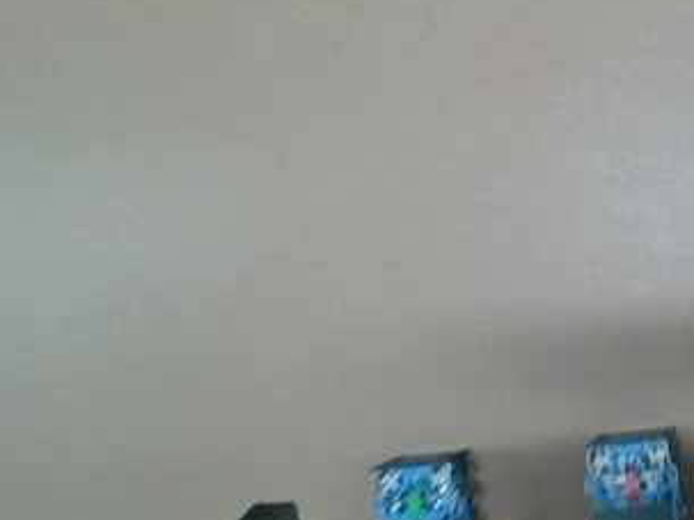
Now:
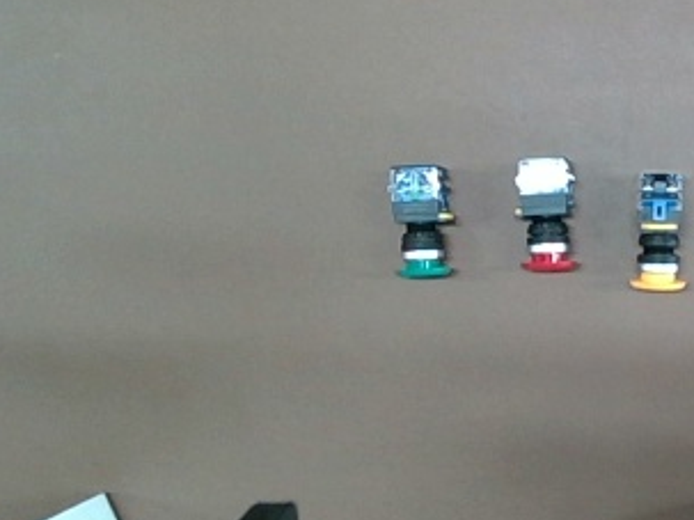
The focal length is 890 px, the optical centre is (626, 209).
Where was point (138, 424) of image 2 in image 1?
out of view
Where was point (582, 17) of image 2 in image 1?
[676, 178]
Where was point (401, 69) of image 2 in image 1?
[386, 289]
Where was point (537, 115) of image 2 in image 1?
[613, 351]
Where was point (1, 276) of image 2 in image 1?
out of view
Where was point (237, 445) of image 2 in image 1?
out of view
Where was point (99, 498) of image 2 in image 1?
out of view
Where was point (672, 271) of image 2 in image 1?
out of view
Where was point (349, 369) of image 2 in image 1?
out of view
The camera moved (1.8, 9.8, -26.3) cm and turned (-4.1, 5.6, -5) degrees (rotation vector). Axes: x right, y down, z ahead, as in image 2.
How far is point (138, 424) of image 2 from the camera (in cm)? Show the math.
In image 1: out of view, so can't triangulate
Depth by eye ≈ 66.3 cm
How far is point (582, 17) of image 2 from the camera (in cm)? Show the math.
In image 1: (676, 178)
Lens distortion: small
Corrected for the turn = (676, 178) rotated by (4.1, -5.6, 5) degrees = (594, 115)
Shift in y = 115 − 17 = 98 px
Pixels from centre = 115 − 209 = -94 px
Depth = (focal length × move down − pixels from centre × move ahead) / shift = (890 × 9.8 − (-94) × (-26.3)) / 98 = (8722 − 2472.2) / 98 = 6249.8 / 98 = 63.8 cm
